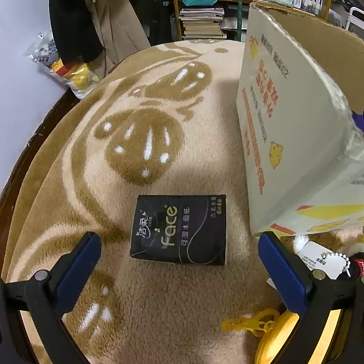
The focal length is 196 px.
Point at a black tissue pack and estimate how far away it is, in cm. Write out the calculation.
Position in the image: (179, 230)
Edge pixels: (177, 264), (179, 195)
Size in the image = √((179 - 177)² + (264 - 195)²) = 69 px
Actual size ≈ 4.6 cm
Distance = focal length · actual size / size in the image = 196 · 4.6 / 69 = 13.1 cm
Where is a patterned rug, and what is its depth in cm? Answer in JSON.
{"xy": [150, 319], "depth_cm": 11.5}
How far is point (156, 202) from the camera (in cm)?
13.4
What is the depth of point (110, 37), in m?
0.658
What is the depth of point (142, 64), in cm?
29.7
